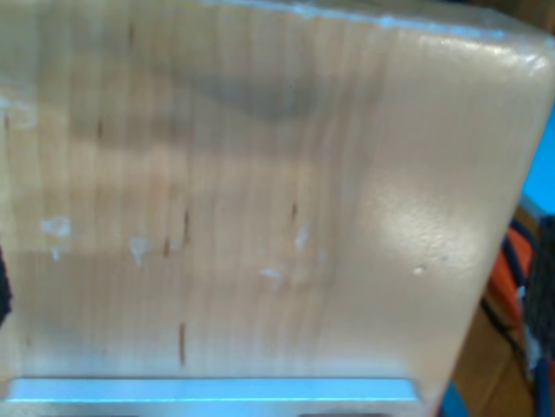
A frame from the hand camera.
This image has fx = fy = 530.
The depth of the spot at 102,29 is 11.1 centimetres.
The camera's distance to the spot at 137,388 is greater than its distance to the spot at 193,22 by 4.8 centimetres.
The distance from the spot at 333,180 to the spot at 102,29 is 6.4 centimetres.
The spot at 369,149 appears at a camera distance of 13.3 centimetres.
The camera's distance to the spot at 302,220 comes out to 14.0 centimetres.
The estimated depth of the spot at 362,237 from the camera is 14.5 centimetres.
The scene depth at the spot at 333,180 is 13.6 centimetres.
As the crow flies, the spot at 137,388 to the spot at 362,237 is 8.2 centimetres.
